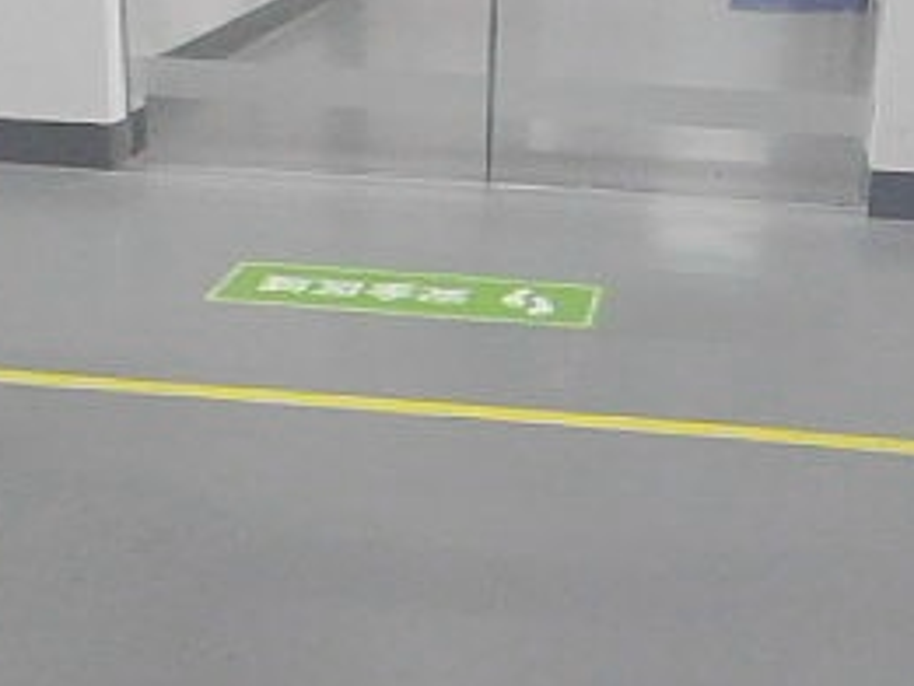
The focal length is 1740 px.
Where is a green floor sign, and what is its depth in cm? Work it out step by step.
Location: (264, 285)
Edge pixels: (223, 280), (596, 307)
Size in pixels = √((596 − 223)² + (307 − 280)²) = 374 px
Physical size ≈ 74.1 cm
Depth = focal length × physical size ÷ size in pixels = 1740 × 74.1 ÷ 374 = 344.7 cm
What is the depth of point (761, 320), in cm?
328.7
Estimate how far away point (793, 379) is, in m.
2.969
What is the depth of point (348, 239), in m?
3.743
